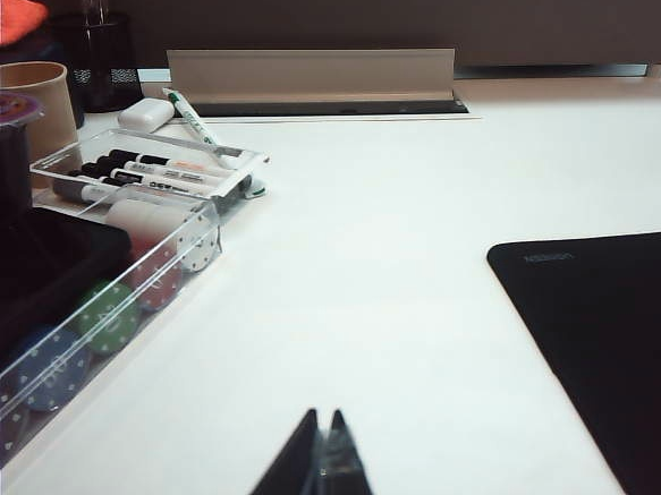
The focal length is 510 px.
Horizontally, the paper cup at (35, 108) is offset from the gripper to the left.
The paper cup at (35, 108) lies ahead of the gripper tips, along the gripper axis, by 0.228 m.
